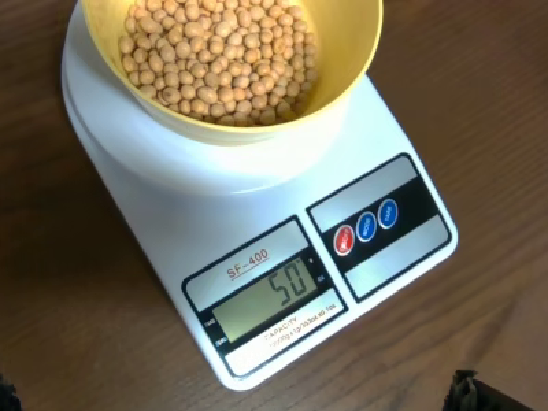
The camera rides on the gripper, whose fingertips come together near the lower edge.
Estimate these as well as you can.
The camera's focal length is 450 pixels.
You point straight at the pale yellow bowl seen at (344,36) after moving 5 centimeters to the right and 7 centimeters up.
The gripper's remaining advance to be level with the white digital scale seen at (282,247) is 13 centimeters.
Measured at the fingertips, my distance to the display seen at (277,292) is 13 centimeters.
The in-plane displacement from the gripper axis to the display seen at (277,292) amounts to 2 centimeters to the right and 4 centimeters down.
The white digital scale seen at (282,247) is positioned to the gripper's right.
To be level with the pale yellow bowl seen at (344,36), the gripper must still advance 15 centimeters.
